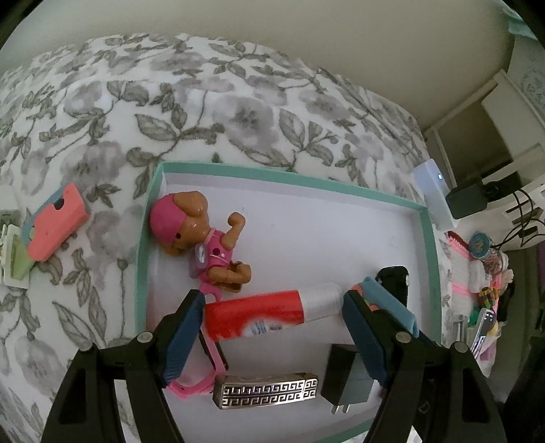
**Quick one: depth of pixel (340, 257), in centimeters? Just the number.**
19.4

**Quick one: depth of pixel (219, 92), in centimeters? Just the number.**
21.7

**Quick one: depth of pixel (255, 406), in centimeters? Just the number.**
10.6

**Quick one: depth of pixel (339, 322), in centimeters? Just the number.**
17.4

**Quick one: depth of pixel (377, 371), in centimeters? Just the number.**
6.3

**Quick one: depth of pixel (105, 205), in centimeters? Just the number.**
14.5

